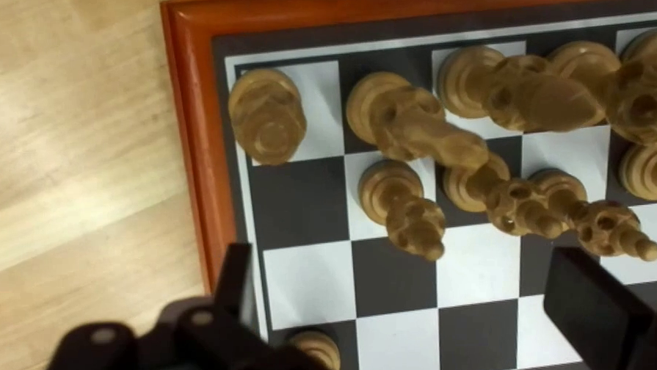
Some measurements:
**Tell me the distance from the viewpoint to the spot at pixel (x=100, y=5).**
22.9 centimeters

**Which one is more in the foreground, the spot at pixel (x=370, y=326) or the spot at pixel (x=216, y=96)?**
The spot at pixel (x=216, y=96)

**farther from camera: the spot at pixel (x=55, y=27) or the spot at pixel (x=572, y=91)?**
The spot at pixel (x=55, y=27)

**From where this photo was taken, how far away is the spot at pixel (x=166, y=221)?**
25.7 centimeters

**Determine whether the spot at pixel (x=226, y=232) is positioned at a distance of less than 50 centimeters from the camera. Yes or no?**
Yes

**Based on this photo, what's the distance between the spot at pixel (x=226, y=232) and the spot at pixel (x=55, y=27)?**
11.5 centimeters

